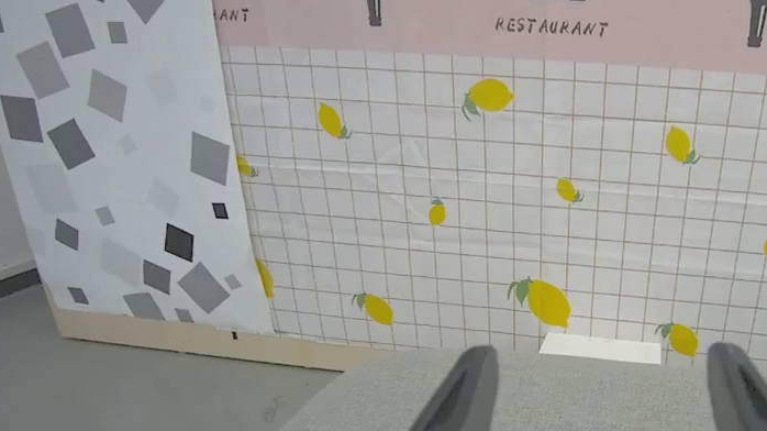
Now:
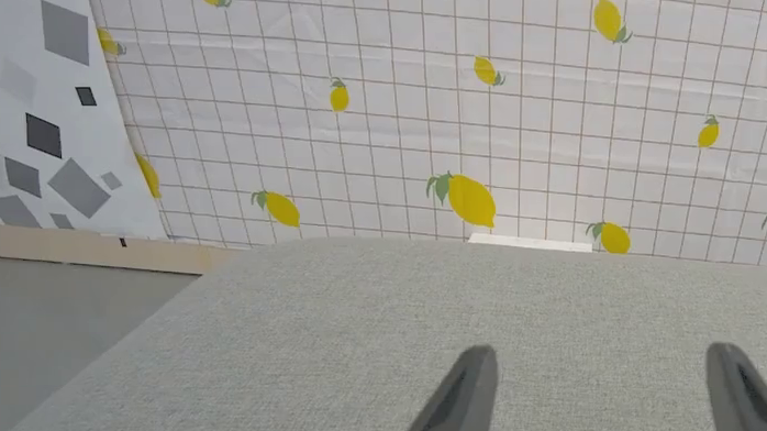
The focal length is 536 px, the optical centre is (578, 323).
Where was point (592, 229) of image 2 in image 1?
[661, 329]
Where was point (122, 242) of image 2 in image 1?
[234, 335]
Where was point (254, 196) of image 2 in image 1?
[354, 297]
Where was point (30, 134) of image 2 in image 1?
[168, 241]
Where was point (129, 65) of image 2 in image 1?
[259, 185]
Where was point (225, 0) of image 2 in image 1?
[346, 133]
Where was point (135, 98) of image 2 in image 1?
[261, 213]
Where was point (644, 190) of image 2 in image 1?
[712, 294]
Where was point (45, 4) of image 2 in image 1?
[195, 135]
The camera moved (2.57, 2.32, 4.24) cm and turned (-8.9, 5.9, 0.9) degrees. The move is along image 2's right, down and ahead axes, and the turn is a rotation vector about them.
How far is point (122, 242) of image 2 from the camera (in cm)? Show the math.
Same point in image 1: (234, 335)
Lens distortion: too large to triangulate
Estimated depth: about 100.5 cm
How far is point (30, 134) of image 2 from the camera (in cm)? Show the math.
Same point in image 1: (168, 241)
Lens distortion: too large to triangulate
Estimated depth: about 88.9 cm
